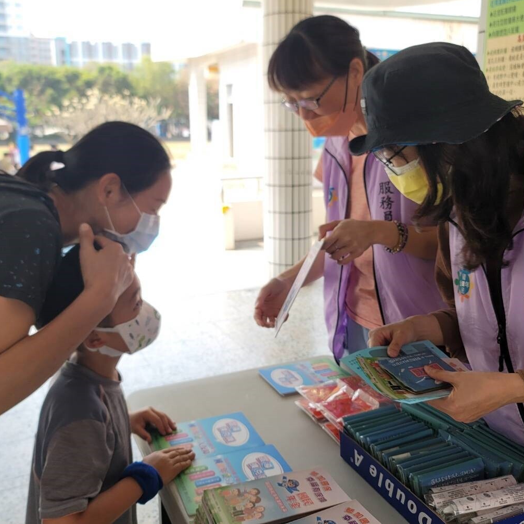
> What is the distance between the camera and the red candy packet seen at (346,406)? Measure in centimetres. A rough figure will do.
Somewhere near 141 centimetres.
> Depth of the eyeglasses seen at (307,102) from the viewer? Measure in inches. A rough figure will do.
Approximately 62 inches.
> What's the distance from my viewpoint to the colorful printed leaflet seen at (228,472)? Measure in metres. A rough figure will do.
I'd estimate 1.24 metres.
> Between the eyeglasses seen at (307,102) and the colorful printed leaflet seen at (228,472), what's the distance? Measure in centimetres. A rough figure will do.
Around 77 centimetres.
